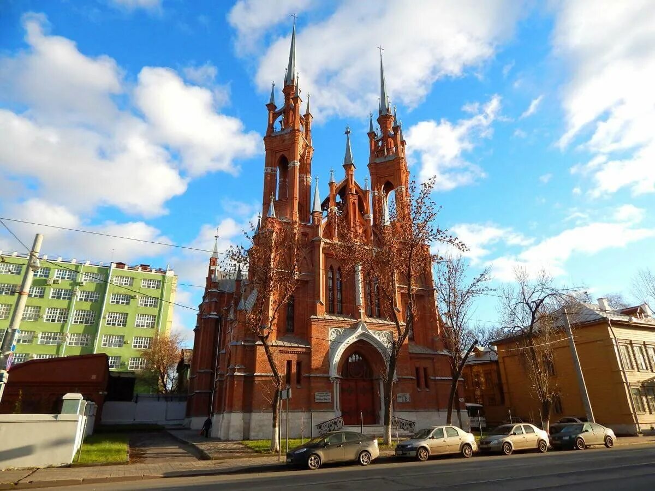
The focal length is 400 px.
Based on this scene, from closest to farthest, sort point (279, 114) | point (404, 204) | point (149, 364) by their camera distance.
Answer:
point (404, 204) < point (279, 114) < point (149, 364)

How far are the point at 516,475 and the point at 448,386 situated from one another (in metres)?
20.2

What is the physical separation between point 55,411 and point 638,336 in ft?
156

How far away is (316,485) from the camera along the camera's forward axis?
35.8 feet

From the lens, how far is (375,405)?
29516 millimetres

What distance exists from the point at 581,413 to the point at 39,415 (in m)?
37.4

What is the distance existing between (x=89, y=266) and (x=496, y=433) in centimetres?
6192

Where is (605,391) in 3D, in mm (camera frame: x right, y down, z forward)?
(21957, 11571, 31906)

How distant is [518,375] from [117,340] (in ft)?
172

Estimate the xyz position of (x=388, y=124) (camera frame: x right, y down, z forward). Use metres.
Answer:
(6.33, -12.57, 42.03)

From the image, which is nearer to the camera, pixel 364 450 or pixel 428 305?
pixel 364 450

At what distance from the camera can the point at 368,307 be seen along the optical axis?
105 ft

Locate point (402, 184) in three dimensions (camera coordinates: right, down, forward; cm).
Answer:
(697, -574, 3778)

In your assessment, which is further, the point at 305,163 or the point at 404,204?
the point at 305,163

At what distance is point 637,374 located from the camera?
32.5 m

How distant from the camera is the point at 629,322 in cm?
3362

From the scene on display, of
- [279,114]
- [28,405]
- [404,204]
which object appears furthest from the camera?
[279,114]

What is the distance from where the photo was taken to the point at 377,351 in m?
29.8

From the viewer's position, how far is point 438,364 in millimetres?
31641

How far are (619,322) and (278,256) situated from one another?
28.9 metres

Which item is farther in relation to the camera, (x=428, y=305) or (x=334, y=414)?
(x=428, y=305)

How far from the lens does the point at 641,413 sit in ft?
101

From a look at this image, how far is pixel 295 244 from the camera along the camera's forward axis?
28.1 m
